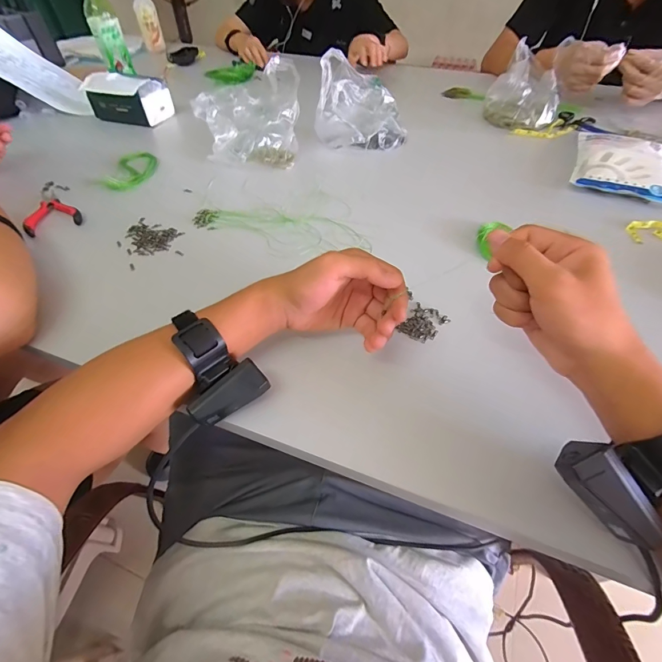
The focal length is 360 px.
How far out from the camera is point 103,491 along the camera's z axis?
1.410 feet

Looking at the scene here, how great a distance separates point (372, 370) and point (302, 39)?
4.354 ft

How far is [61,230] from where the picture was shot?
55.4 centimetres

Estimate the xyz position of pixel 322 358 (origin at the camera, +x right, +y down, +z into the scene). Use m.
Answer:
(-0.010, 0.030, 0.392)

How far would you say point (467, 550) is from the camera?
1.376ft

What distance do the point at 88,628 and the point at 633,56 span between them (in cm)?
169.3

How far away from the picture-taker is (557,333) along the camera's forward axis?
0.265 metres

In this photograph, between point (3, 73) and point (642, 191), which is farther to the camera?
point (3, 73)

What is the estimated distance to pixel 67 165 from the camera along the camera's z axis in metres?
0.764

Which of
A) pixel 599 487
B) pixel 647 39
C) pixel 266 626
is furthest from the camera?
pixel 647 39

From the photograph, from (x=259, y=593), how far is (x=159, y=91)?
936mm

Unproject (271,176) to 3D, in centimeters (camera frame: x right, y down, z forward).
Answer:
(-10.1, -26.2, 61.4)

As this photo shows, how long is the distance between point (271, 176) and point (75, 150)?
487 millimetres

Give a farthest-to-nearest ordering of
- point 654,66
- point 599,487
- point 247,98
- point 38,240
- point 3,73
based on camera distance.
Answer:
1. point 3,73
2. point 654,66
3. point 247,98
4. point 38,240
5. point 599,487

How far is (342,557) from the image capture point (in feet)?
1.178

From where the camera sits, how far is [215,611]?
0.361 m

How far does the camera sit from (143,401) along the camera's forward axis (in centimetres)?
31.0

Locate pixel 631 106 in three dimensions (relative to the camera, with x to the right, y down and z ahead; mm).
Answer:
(649, -485, 778)

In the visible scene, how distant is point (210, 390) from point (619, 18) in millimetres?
1317

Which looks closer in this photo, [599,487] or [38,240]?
[599,487]

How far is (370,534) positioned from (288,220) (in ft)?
1.415

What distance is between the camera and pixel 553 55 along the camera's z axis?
2.659ft

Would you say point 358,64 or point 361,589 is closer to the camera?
point 361,589
